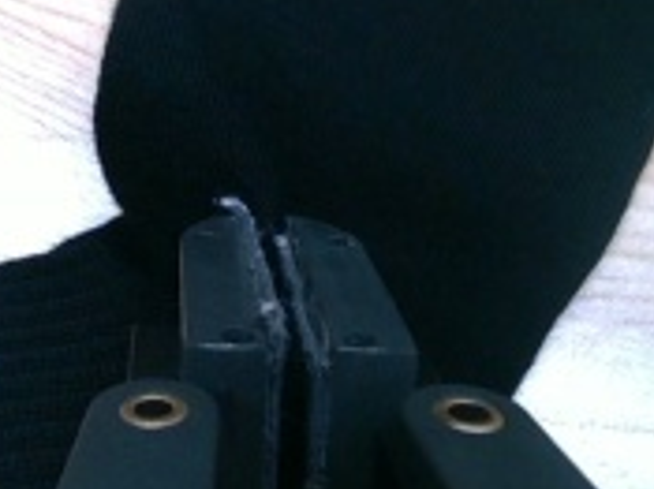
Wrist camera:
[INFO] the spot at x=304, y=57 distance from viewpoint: 12.5 centimetres
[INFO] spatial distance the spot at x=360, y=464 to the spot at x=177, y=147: 5.1 centimetres
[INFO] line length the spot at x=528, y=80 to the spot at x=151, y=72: 5.6 centimetres
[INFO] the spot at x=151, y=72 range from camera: 11.6 centimetres
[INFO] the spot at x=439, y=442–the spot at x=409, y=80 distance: 6.8 centimetres
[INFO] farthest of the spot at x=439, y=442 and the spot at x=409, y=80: the spot at x=409, y=80
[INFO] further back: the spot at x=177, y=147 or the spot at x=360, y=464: the spot at x=177, y=147
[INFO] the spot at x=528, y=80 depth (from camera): 12.7 centimetres
